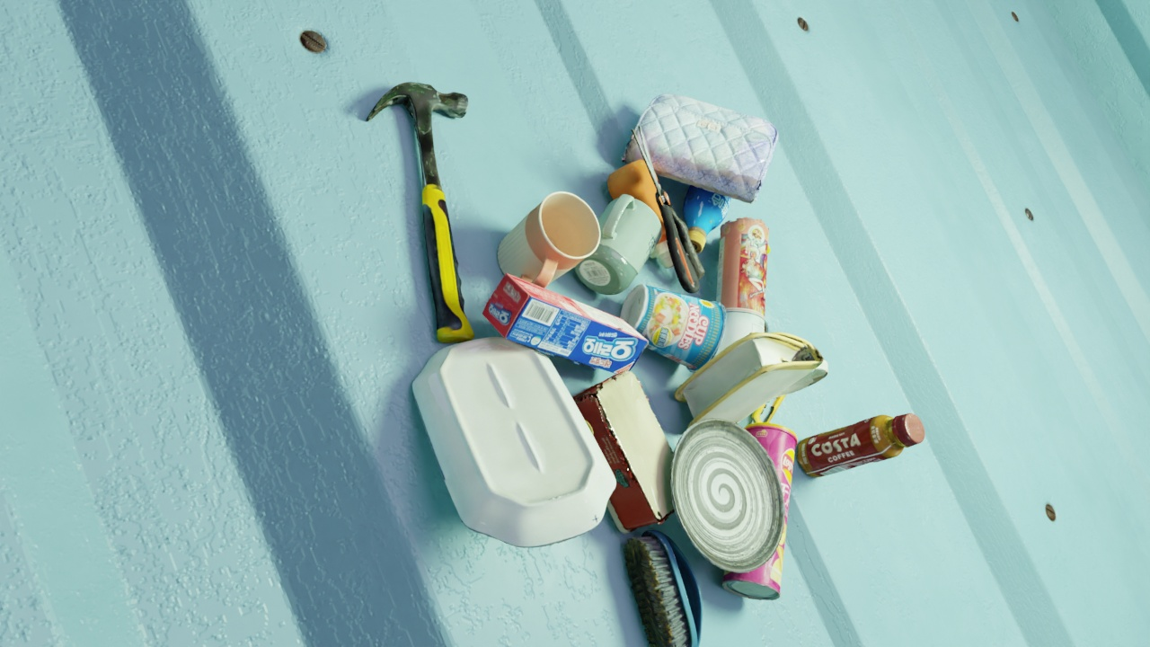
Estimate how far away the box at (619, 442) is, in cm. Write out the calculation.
Opposite edges: (610, 377), (655, 524)
Physical size across the view ≈ 17.6 cm
Size in pixels = √((655 - 610)² + (524 - 377)²) = 154 px
Focal length ≈ 820 px
Distance from the camera = focal length × physical size / size in pixels = 820 × 17.6 / 154 = 93.7 cm
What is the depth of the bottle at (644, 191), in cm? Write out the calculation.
Opposite edges: (623, 165), (665, 268)
Physical size across the view ≈ 15.1 cm
Size in pixels = √((665 - 623)² + (268 - 165)²) = 111 px
Distance from the camera = focal length × physical size / size in pixels = 820 × 15.1 / 111 = 111.5 cm
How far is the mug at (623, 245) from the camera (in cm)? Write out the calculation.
Opposite edges: (642, 201), (596, 293)
Physical size across the view ≈ 12.8 cm
Size in pixels = √((642 - 596)² + (293 - 201)²) = 103 px
Distance from the camera = focal length × physical size / size in pixels = 820 × 12.8 / 103 = 101.9 cm
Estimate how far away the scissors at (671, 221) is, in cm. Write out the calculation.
Opposite edges: (633, 131), (697, 290)
Physical size across the view ≈ 22.0 cm
Size in pixels = √((697 - 633)² + (290 - 131)²) = 171 px
Distance from the camera = focal length × physical size / size in pixels = 820 × 22.0 / 171 = 105.5 cm
